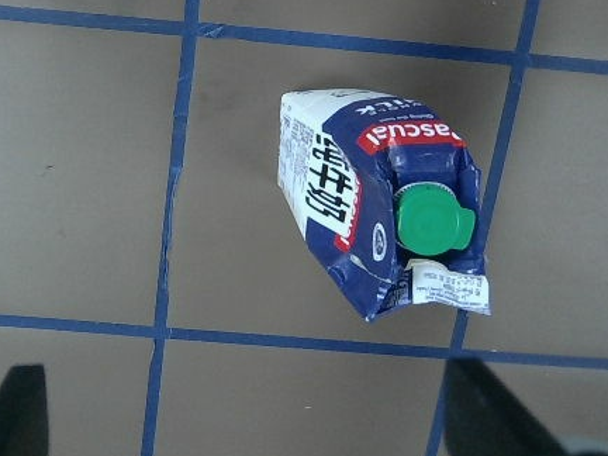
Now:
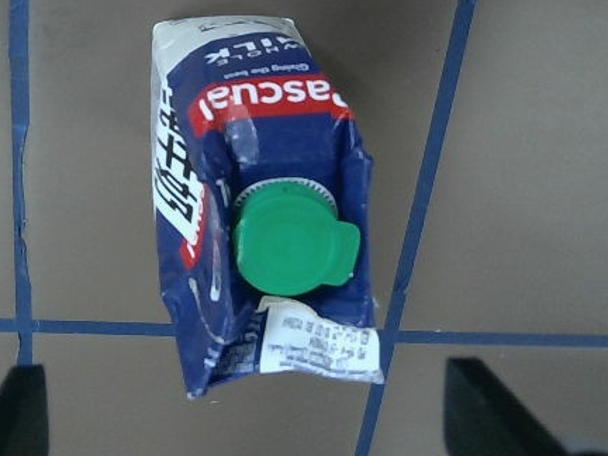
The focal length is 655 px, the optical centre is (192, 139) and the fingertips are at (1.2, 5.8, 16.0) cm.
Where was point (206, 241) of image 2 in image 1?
[359, 231]
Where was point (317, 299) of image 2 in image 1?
[447, 259]
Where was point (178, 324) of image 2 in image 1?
[344, 284]
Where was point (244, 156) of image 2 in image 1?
[400, 168]
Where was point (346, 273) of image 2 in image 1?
[467, 241]
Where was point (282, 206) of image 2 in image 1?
[427, 198]
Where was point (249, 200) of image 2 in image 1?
[404, 194]
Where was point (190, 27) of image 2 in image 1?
[322, 95]
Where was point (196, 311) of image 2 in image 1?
[361, 271]
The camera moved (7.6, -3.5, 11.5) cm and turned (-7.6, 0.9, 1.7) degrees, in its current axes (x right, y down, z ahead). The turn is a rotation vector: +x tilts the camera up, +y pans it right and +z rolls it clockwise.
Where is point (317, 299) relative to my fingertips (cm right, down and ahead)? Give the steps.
Same point in image 1: (447, 259)
Lens distortion: small
Corrected for the turn = (447, 259) rotated by (7.6, -0.9, -1.7) degrees = (434, 163)
Shift in y = 163 - 299 = -136 px
Pixels from centre = 163 - 139 = 24 px
Depth = (focal length × move down - pixels from centre × move ahead) / shift = (655 × (-3.5) - 24 × 11.5) / (-136) = (-2292.5 - 276) / (-136) = -2568.5 / (-136) = 18.9 cm
Right of the camera = (x - centre x) × depth / focal length = (317 - 192) × 18.9 / 655 = 3.6 cm
Down from the camera = (y - centre y) × depth / focal length = (299 - 139) × 18.9 / 655 = 4.6 cm
From the fingertips = (right, down, depth) - fingertips = (3.6, 4.6, 18.9) - (1.2, 5.8, 16.0) = (2.4, -1.2, 2.9) cm
Between the fingers? no
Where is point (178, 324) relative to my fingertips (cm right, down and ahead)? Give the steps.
Same point in image 1: (344, 284)
Lens distortion: small
Corrected for the turn = (344, 284) rotated by (7.6, -0.9, -1.7) degrees = (333, 190)
Shift in x = 333 - 178 = 155 px
Pixels from centre = 333 - 192 = 141 px
Depth = (focal length × move right - pixels from centre × move ahead) / shift = (655 × 7.6 - 141 × 11.5) / 155 = (4978 - 1621.5) / 155 = 3356.5 / 155 = 21.7 cm
Right of the camera = (x - centre x) × depth / focal length = (178 - 192) × 21.7 / 655 = -0.5 cm
Down from the camera = (y - centre y) × depth / focal length = (324 - 139) × 21.7 / 655 = 6.1 cm
From the fingertips = (right, down, depth) - fingertips = (-0.5, 6.1, 21.7) - (1.2, 5.8, 16.0) = (-1.7, 0.3, 5.7) cm
Between the fingers? no
